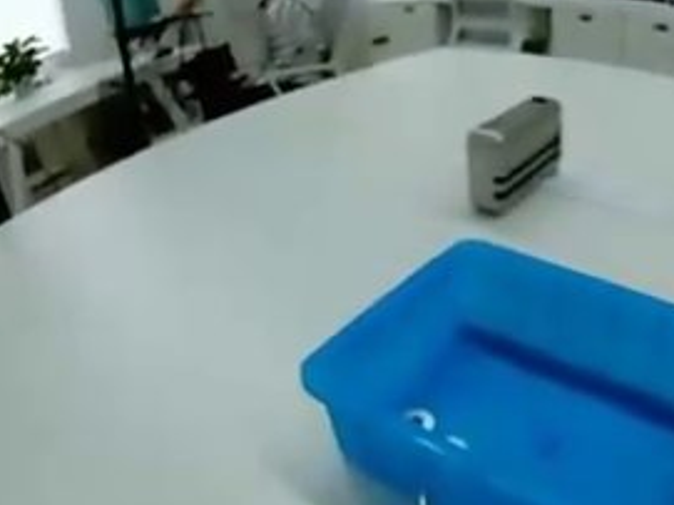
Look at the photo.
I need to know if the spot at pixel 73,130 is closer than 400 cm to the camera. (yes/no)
yes

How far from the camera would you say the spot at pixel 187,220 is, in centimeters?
It's about 47.3 cm away.

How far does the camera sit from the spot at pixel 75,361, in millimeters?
The spot at pixel 75,361 sits about 316 mm away.

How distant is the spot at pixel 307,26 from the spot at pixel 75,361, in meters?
That's roughly 2.108 m.

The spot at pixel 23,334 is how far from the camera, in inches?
Close to 14.0 in.

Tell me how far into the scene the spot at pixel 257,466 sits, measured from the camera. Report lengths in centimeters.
The spot at pixel 257,466 sits about 22.5 cm away.

